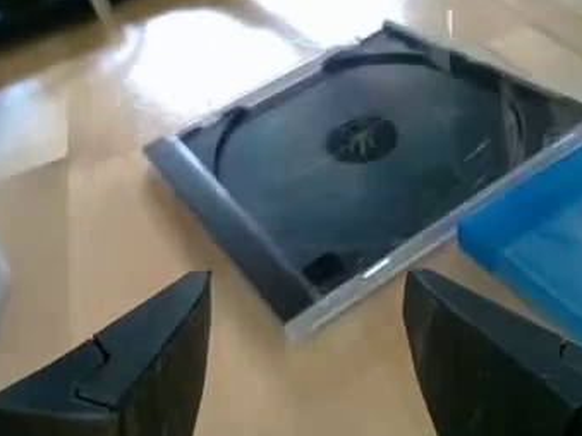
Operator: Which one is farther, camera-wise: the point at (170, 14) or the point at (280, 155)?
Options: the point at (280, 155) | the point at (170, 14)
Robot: the point at (170, 14)
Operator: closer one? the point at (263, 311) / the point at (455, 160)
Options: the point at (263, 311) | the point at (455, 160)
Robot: the point at (263, 311)
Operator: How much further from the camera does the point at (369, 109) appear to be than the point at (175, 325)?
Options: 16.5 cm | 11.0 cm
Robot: 16.5 cm
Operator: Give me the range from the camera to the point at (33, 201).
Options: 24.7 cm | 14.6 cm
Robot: 24.7 cm
